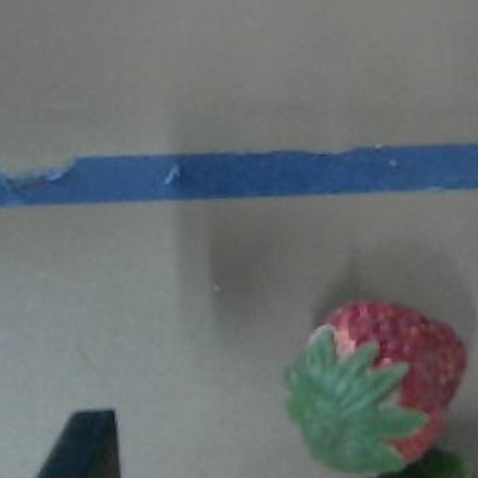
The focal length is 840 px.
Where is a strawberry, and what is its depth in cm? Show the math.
Position in the image: (375, 382)
Edges: (333, 467), (405, 307)
Apparent size = sqrt((405 - 333)**2 + (467 - 307)**2) = 175 px
Real size ~ 3.3 cm
Distance = focal length * real size / apparent size = 840 * 3.3 / 175 = 15.8 cm
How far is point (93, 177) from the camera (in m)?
0.179
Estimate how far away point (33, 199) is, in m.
0.179
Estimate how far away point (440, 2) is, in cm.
17.9
